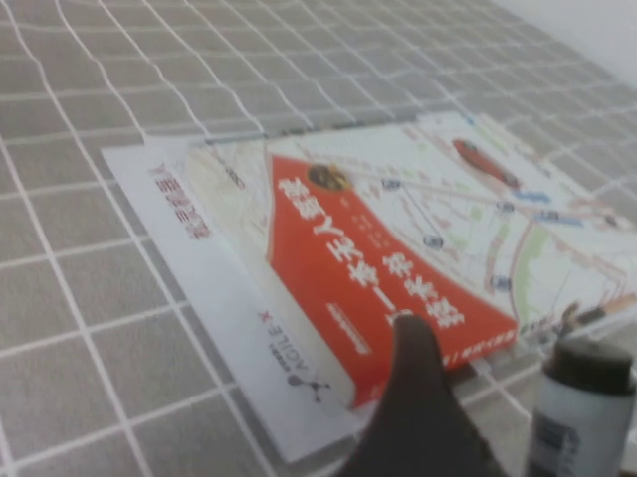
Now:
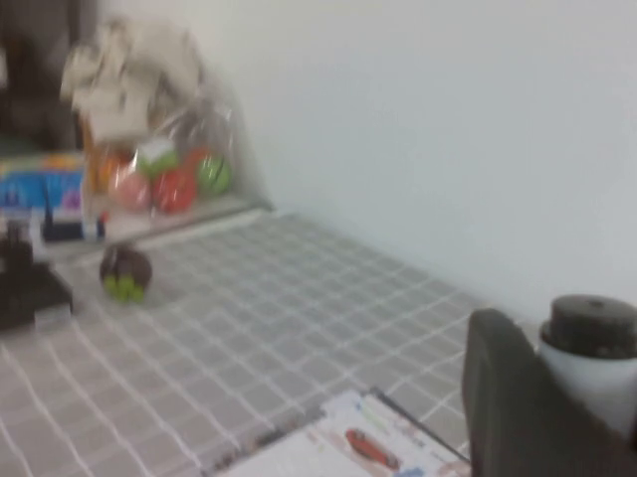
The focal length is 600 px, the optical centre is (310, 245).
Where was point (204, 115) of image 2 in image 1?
out of view
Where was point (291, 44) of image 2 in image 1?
out of view
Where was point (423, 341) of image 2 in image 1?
[543, 92]
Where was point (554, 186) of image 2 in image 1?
out of view
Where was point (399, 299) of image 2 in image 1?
[516, 49]
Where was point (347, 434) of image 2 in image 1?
[456, 143]
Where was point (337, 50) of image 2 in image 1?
out of view
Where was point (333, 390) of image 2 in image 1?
[432, 107]
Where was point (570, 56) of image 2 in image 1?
out of view
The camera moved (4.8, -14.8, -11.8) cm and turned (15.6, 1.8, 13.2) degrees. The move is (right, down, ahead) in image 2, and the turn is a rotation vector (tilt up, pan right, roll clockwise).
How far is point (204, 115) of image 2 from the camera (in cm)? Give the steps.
Same point in image 1: out of view, so can't triangulate
Depth ≈ 121.7 cm
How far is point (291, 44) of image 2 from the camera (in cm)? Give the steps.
Same point in image 1: out of view, so can't triangulate
Depth ≈ 102.3 cm
